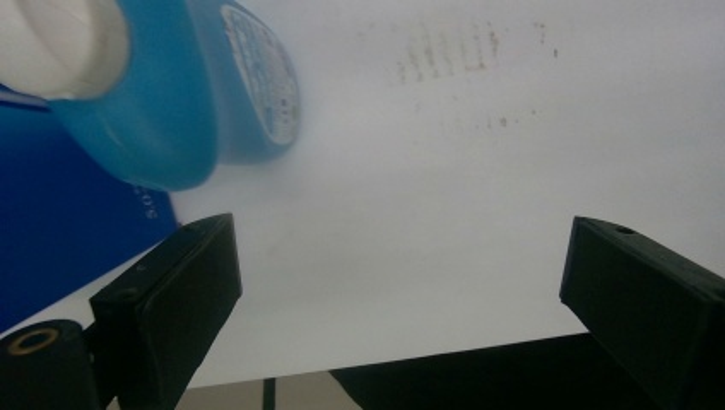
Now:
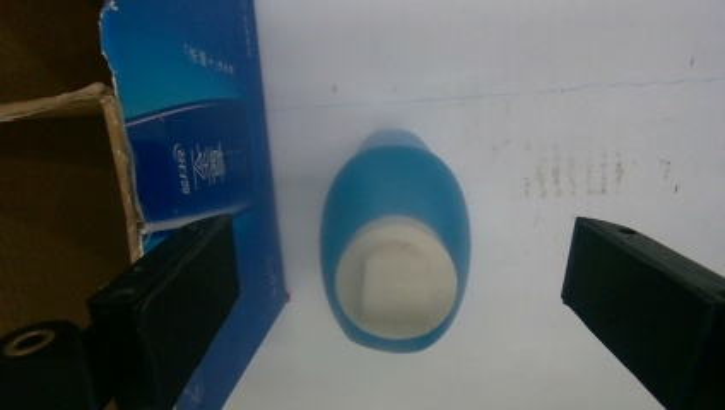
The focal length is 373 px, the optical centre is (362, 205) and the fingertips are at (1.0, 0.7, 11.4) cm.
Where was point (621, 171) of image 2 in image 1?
[496, 41]
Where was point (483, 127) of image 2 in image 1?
[344, 13]
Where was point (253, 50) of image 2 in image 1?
out of view
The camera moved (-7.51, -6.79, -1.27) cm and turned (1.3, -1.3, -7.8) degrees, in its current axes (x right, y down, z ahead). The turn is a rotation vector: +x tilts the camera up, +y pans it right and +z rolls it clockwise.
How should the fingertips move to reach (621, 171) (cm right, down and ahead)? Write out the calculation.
In image 1: (496, 41)
Lens distortion: small
Corrected for the turn = (496, 41) rotated by (-1.3, 1.3, 7.8) degrees = (525, 70)
Disparity in y = 70 − 171 = -101 px
Pixels from centre = 70 − 205 = -135 px
Depth = (focal length × move down − pixels from centre × move ahead) / disparity = (373 × (-6.79) − (-135) × (-1.27)) / (-101) = (-2532.67 − 171.45) / (-101) = -2704.12 / (-101) = 26.8 cm
Right of the camera ≈ 18.9 cm
Down from the camera ≈ -2.5 cm
Offset = (right, down, depth) − fingertips = (18.9, -2.5, 26.8) − (1.0, 0.7, 11.4) = (17.9, -3.2, 15.4) cm
Is that point where the fingertips would close? no
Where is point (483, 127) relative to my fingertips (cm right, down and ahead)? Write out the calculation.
In image 1: (344, 13)
Lens distortion: small
Corrected for the turn = (344, 13) rotated by (-1.3, 1.3, 7.8) degrees = (378, 23)
Disparity in x = 378 − 483 = -105 px
Pixels from centre = 378 − 362 = 16 px
Depth = (focal length × move right − pixels from centre × move ahead) / disparity = (373 × (-7.51) − 16 × (-1.27)) / (-105) = (-2801.23 − (-20.32)) / (-105) = -2780.91 / (-105) = 26.5 cm
Right of the camera = (x − centre x) × depth / focal length = (483 − 362) × 26.5 / 373 = 8.6 cm
Down from the camera = (y − centre y) × depth / focal length = (127 − 205) × 26.5 / 373 = -5.5 cm
Offset = (right, down, depth) − fingertips = (8.6, -5.5, 26.5) − (1.0, 0.7, 11.4) = (7.6, -6.2, 15.1) cm
Is that point where the fingertips would close? no
